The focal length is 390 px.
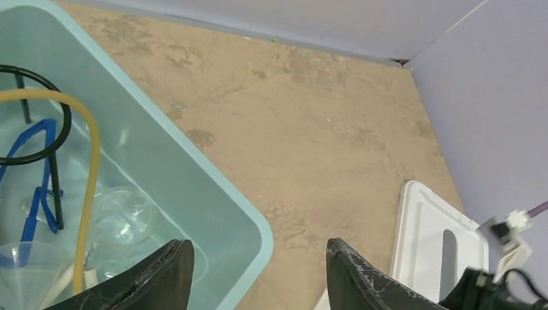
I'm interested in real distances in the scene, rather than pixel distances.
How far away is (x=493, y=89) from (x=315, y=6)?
0.37m

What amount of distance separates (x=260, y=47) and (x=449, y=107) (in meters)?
0.42

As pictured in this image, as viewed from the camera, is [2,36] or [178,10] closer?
[2,36]

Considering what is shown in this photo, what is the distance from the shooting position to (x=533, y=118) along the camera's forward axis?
2.211 feet

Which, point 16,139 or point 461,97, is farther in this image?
point 461,97

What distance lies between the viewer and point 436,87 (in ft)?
2.75

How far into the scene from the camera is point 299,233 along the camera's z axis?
20.81 inches

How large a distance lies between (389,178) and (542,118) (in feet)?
0.91

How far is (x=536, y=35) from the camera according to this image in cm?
67.8

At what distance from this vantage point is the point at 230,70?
59.2 centimetres

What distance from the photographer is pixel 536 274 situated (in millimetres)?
658

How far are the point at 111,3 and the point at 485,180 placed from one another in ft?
2.30

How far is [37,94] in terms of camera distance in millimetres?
289

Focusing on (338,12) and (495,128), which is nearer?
(338,12)

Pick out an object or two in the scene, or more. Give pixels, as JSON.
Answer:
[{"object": "black wire ring stand", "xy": [4, 114]}]

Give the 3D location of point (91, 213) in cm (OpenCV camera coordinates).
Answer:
(-18.7, 6.1, 40.0)

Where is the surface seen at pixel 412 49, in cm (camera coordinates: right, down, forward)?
(29.8, -22.6, 85.6)

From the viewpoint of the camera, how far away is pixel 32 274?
316 mm
